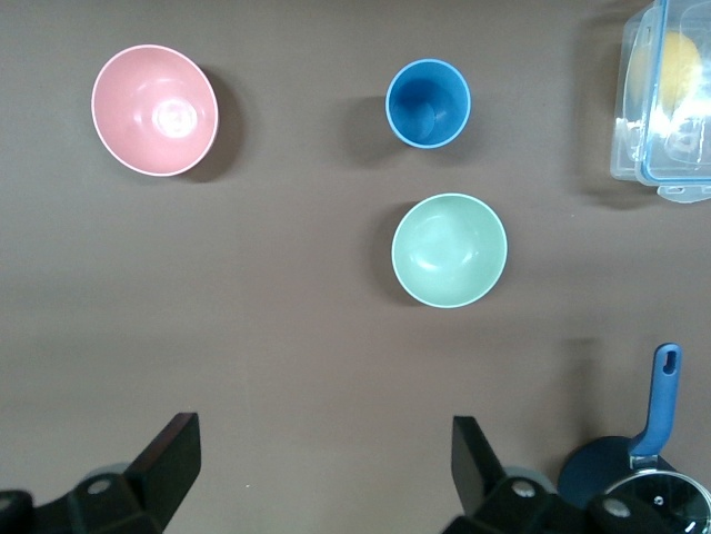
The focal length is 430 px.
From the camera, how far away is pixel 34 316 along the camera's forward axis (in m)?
0.56

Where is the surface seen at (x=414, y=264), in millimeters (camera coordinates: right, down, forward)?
(72, -6, 549)

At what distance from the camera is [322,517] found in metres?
0.63

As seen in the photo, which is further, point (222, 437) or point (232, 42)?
point (222, 437)

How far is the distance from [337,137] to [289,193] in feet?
0.29

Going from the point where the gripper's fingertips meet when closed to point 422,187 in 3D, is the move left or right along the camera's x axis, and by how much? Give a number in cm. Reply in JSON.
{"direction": "right", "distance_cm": 9.1}

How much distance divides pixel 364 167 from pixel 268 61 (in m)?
0.17

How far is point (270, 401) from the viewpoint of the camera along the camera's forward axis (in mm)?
589

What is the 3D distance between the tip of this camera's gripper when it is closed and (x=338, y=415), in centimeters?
45.6

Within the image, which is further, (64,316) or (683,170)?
(64,316)

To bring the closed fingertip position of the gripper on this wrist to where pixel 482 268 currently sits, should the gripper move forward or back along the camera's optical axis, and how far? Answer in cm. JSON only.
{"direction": "forward", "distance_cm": 36.6}

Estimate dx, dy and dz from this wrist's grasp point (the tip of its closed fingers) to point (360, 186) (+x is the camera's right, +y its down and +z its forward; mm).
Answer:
(14, -162, 371)

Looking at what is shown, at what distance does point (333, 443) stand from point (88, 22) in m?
0.61

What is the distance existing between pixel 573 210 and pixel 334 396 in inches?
15.67

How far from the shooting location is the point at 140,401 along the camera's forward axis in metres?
0.59

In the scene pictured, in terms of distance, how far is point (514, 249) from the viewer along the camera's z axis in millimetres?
555

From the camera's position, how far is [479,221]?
520 mm

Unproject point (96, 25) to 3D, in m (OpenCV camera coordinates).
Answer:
(-0.302, -0.280, 0.490)

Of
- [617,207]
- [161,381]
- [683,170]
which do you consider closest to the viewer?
[683,170]

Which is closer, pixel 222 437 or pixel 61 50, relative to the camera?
pixel 61 50

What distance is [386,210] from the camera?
0.54 meters

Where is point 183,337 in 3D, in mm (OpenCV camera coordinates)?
(-231, 91, 569)

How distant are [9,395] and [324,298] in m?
0.45

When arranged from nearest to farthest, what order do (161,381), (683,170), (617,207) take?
(683,170) < (617,207) < (161,381)

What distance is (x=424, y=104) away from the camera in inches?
20.15

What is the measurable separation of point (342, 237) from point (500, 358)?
270 millimetres

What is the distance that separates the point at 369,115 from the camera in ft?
1.70
